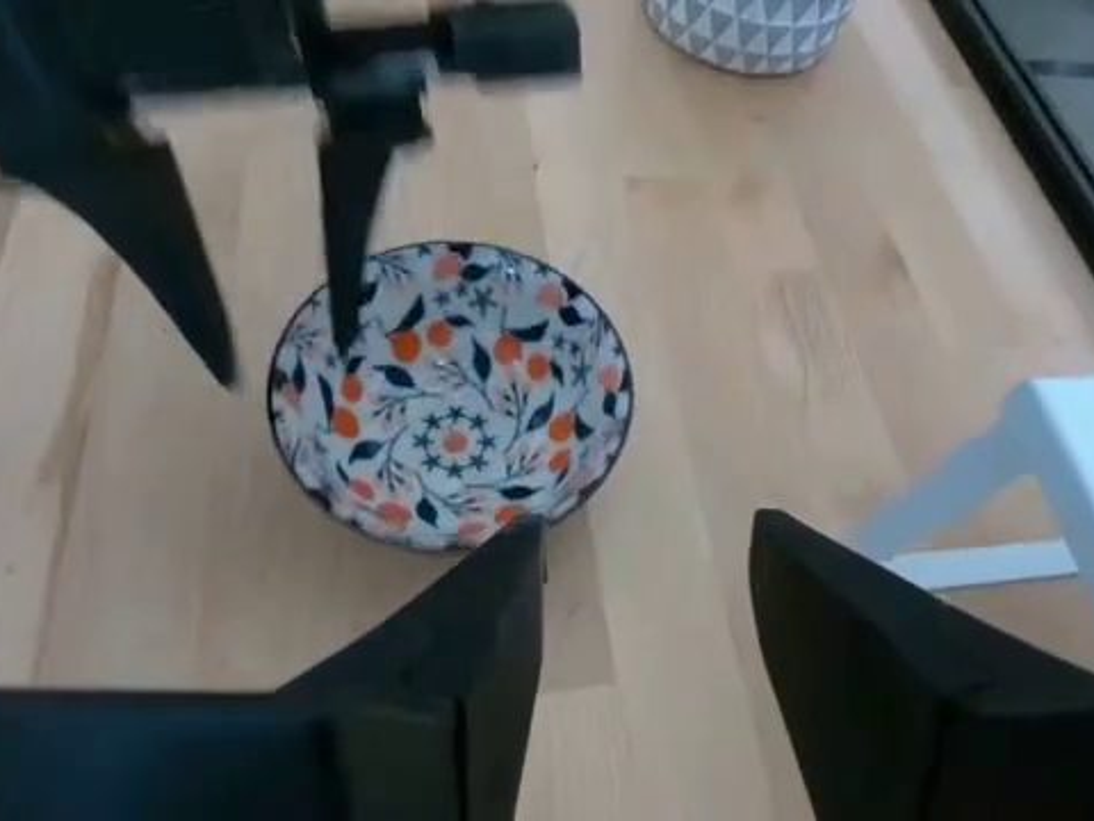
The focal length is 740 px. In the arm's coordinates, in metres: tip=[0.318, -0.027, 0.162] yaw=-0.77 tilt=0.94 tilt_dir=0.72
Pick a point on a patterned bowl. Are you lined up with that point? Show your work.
Patterned bowl: at (454, 429)
Where the gripper would land if lowered straight down: (549, 735)
Error right in the image ≈ -0.041 m
Error up in the image ≈ 0.109 m
Image right, in the arm's axes = (cos(yaw), sin(yaw)) = (cos(-0.77), sin(-0.77)) = (0.718, -0.696)
Image up, in the arm's axes = (-sin(yaw), cos(yaw)) = (0.696, 0.718)
Move = error right × image right + error up × image up = -0.041 × (0.718, -0.696) + 0.109 × (0.696, 0.718) = (0.046, 0.107) m
Goal = tip + move = (0.318, -0.027) + (0.046, 0.107) = (0.364, 0.080) m
Length of the move = √(0.046² + 0.107²) = 0.116 m
Lined up (within 0.02 m)? 0.116 ≥ 0.02, so no
